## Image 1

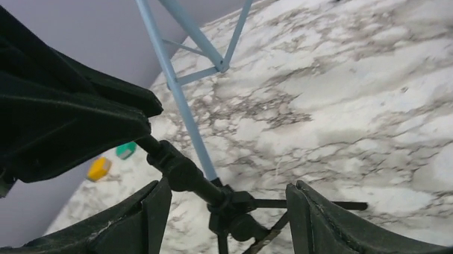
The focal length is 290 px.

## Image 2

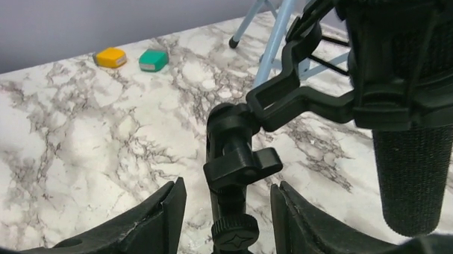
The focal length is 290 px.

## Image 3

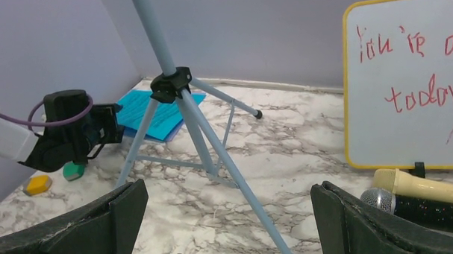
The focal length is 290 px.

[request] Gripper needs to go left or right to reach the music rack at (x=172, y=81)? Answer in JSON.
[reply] {"result": "left"}
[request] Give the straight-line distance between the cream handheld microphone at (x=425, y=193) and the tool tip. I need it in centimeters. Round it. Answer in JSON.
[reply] {"result_cm": 41}
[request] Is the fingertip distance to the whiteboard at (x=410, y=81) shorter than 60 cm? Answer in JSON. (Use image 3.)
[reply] {"result": true}
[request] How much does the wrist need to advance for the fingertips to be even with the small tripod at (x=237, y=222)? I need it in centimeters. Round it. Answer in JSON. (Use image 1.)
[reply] {"result_cm": 2}
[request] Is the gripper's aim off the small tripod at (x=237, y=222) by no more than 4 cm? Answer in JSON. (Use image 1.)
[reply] {"result": false}
